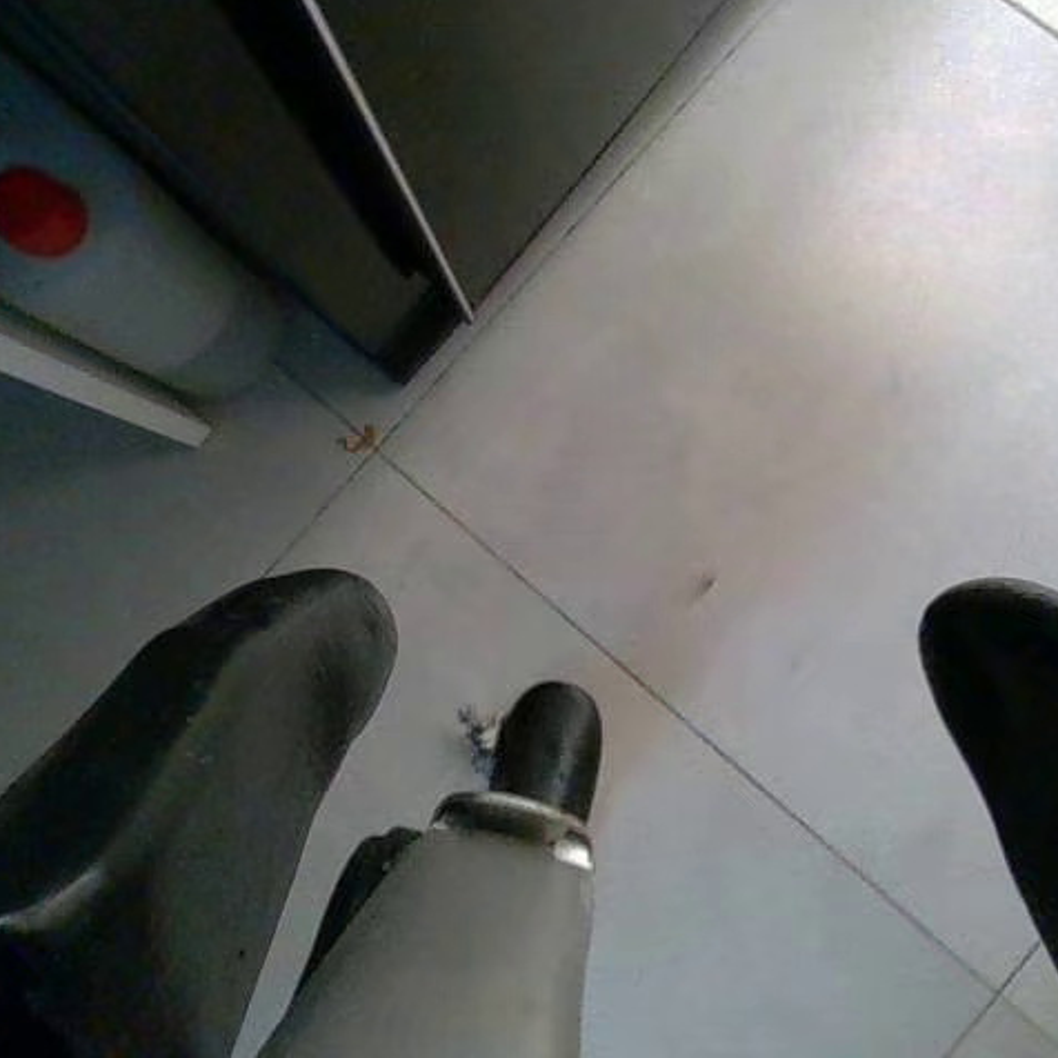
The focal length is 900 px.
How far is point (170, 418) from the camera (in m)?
0.61
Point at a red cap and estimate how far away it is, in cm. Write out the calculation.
Position in the image: (81, 227)
Opposite edges: (14, 247), (57, 177)
Span in pixels = √((57 − 14)² + (247 − 177)²) = 82 px
Physical span ≈ 4.2 cm
Depth = focal length × physical span / span in pixels = 900 × 4.2 / 82 = 46.1 cm
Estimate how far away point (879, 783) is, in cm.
61.9
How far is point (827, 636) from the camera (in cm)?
63.0
